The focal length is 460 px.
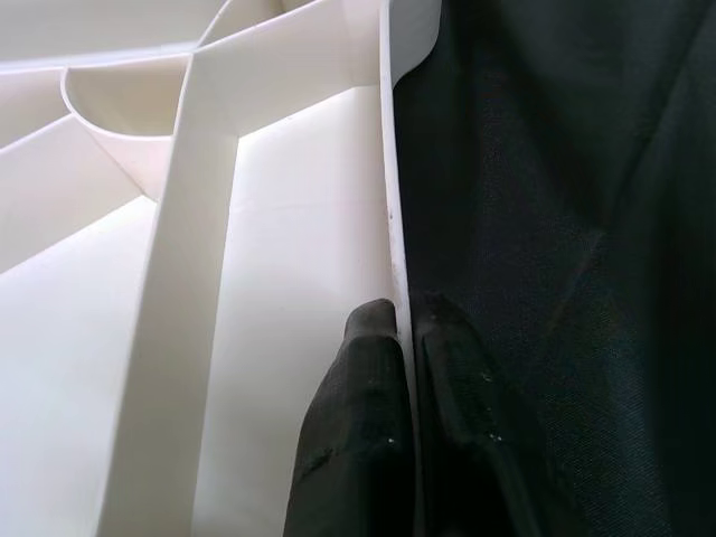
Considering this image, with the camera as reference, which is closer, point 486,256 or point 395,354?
point 395,354

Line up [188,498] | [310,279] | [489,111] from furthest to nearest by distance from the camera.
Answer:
1. [489,111]
2. [310,279]
3. [188,498]

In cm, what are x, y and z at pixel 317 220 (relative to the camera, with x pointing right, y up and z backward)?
(-1.7, 1.9, -17.7)

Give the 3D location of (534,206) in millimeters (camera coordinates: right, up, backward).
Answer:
(70, 26, -182)

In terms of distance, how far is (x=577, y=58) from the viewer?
0.711 ft

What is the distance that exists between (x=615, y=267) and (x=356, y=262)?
96mm

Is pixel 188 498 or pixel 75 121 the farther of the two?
pixel 75 121

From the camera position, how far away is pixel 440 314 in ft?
0.258

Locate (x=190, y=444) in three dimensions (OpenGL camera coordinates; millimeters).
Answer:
(-50, -51, -133)

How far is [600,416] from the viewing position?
14.6 centimetres

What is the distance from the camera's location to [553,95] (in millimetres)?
208

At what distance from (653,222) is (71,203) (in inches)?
9.43

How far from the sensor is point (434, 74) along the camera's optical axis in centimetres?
21.8

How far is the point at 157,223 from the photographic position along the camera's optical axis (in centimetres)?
14.8

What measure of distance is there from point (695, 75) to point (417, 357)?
224 mm

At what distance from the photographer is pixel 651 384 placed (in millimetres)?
149

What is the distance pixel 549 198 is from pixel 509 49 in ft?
0.289

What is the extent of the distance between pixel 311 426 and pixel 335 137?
0.497 ft

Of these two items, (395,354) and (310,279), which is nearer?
(395,354)

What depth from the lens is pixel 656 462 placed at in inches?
5.50

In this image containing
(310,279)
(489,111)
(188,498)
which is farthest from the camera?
(489,111)

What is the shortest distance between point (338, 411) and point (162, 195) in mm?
120

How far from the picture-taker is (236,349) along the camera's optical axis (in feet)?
0.505
